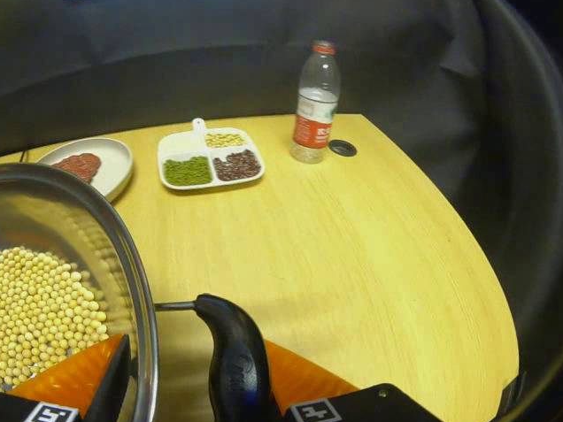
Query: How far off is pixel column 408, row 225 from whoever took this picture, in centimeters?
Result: 41.1 cm
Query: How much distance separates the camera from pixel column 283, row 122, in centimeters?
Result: 57.7 cm
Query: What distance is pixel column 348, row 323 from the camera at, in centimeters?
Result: 28.6 cm
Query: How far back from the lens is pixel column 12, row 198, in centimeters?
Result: 12.8 cm
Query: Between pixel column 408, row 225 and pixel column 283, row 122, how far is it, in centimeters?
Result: 34.0 cm
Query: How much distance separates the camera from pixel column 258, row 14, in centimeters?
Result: 40.2 cm
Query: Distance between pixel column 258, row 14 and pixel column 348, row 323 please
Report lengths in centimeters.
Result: 55.2 cm
